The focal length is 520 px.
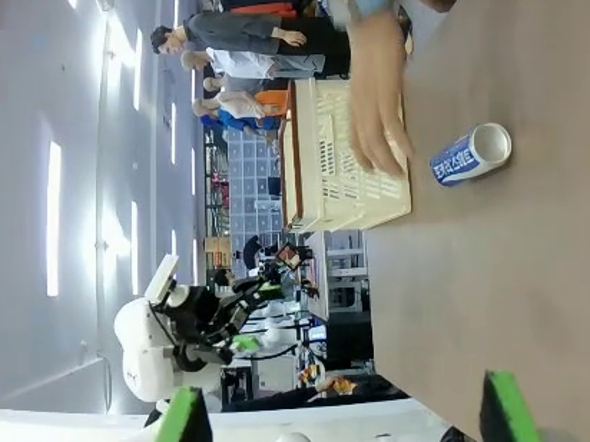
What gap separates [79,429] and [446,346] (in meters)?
1.183

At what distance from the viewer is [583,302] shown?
436 mm

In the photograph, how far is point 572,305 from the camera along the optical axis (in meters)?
0.457

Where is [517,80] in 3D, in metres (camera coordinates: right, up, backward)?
(0.253, 0.160, -0.542)

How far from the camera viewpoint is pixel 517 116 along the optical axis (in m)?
0.553

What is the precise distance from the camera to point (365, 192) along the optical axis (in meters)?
0.834

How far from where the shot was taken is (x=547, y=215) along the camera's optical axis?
1.664 feet

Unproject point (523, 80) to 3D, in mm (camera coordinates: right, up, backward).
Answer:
(254, 157, -528)

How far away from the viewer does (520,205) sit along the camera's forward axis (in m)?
0.565

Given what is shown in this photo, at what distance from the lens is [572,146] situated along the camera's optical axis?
0.439 meters

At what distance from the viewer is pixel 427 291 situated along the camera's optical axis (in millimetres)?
850

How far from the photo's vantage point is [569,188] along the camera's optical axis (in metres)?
0.452

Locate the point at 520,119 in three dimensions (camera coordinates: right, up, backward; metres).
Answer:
(0.254, 0.115, -0.544)
